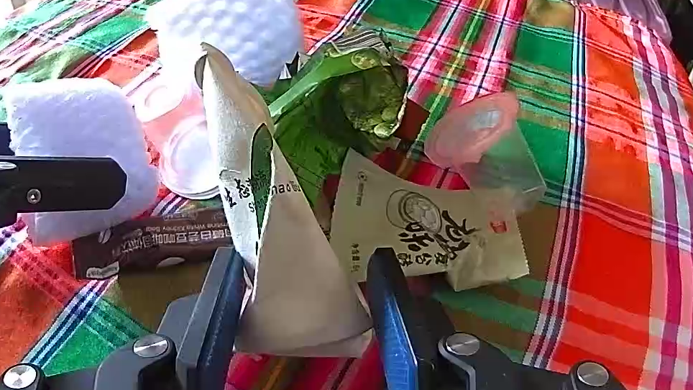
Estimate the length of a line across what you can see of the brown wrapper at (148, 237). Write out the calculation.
True span ≈ 2.0 cm
Endpoints: (145, 217), (154, 268)
Apparent span = √((154 − 145)² + (268 − 217)²) = 52 px
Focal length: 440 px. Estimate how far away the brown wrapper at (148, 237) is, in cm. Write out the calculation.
Distance from the camera = focal length × true span / apparent span = 440 × 2.0 / 52 = 16.9 cm
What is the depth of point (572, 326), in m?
0.132
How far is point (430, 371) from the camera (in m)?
0.070
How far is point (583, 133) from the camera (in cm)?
20.7
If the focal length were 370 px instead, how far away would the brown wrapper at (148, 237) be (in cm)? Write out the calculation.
Distance from the camera = focal length × true span / apparent span = 370 × 2.0 / 52 = 14.2 cm
